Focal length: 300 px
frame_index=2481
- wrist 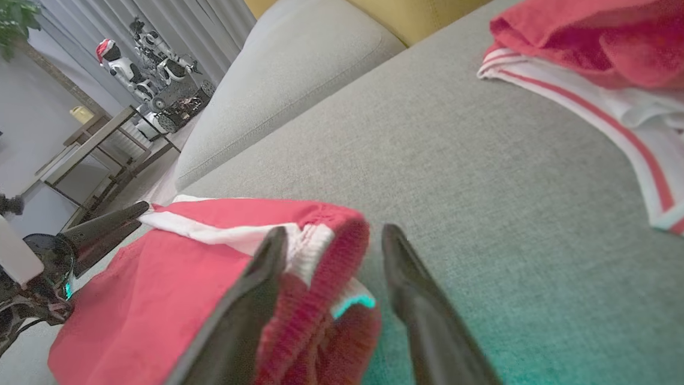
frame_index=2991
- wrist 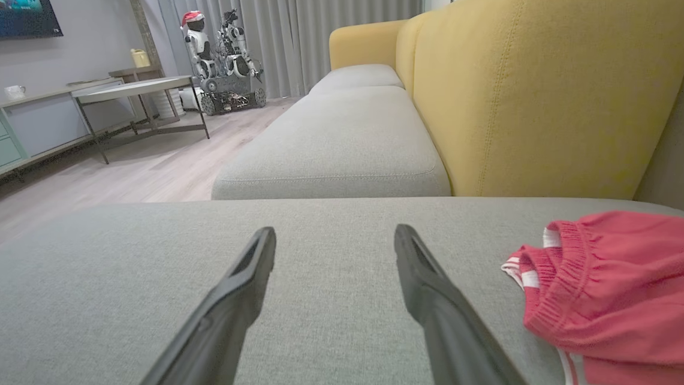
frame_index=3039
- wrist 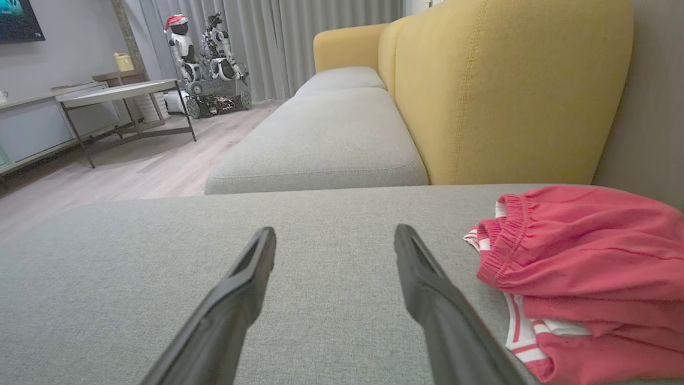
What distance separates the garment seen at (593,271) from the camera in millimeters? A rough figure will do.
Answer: 211 mm
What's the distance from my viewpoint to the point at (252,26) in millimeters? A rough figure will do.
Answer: 3474 mm
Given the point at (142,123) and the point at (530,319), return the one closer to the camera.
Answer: the point at (530,319)
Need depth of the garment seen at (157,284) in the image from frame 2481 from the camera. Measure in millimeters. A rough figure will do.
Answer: 192 mm
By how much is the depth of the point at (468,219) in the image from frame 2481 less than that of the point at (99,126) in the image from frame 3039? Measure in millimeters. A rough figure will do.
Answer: 2201 mm
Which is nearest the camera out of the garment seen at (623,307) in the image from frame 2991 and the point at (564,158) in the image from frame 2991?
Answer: the garment seen at (623,307) in the image from frame 2991
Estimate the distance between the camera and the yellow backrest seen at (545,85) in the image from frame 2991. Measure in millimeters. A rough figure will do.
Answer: 469 mm
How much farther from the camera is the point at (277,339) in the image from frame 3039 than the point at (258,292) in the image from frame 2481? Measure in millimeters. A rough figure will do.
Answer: 163 mm
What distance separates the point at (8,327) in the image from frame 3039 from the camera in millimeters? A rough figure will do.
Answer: 274 mm
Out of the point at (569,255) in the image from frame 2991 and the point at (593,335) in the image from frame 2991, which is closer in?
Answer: the point at (593,335) in the image from frame 2991
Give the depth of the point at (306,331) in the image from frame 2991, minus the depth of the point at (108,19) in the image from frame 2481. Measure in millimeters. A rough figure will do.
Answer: -2798 mm
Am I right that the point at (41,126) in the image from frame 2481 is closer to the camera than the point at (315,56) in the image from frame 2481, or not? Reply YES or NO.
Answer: NO
